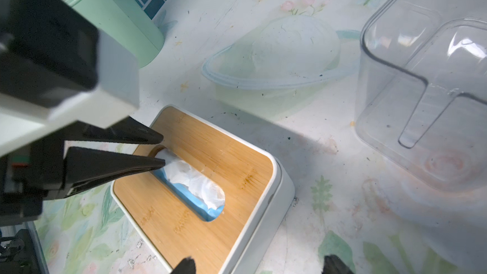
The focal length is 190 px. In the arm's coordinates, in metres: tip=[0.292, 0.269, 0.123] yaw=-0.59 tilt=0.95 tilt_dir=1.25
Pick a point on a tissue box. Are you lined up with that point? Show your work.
Tissue box: at (259, 237)
Where the gripper would land if lowered vertically: (294, 258)
Gap right in the image ≈ -0.021 m
Gap up in the image ≈ 0.016 m
Image right, in the arm's axes = (cos(yaw), sin(yaw)) = (cos(-0.59), sin(-0.59)) = (0.831, -0.556)
Image up, in the arm's axes = (-sin(yaw), cos(yaw)) = (0.556, 0.831)
Move = gap right · image right + gap up · image up = -0.021 · (0.831, -0.556) + 0.016 · (0.556, 0.831) = (-0.009, 0.025) m
New position = tip + move = (0.292, 0.269) + (-0.009, 0.025) = (0.283, 0.294) m
Distance to move = √((-0.009)² + 0.025²) = 0.027 m
Lined up (within 0.02 m)? 0.027 ≥ 0.02, so no
